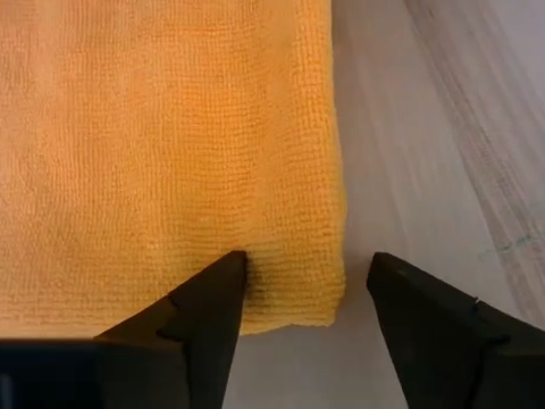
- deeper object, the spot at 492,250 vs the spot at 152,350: The spot at 492,250
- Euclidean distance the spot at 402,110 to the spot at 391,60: 1.7 cm
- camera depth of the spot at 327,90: 10.0 cm
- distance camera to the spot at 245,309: 9.8 cm
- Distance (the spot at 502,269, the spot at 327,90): 7.0 cm
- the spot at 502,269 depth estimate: 10.1 cm
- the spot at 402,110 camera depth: 11.2 cm
